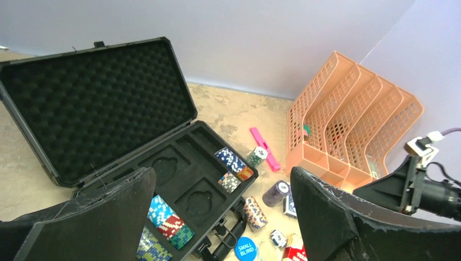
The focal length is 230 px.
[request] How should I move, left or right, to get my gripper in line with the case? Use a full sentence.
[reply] Relative to the gripper, the case is on the left.
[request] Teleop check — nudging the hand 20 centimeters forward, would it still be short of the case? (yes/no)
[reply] yes
